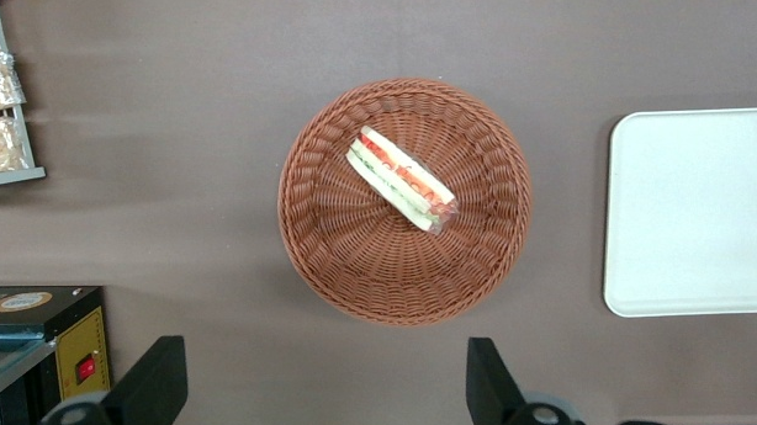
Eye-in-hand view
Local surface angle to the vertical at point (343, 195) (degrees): 88°
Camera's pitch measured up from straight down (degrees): 12°
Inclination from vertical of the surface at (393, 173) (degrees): 46°
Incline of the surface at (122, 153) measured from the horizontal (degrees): 0°
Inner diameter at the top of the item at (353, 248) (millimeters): 273 mm
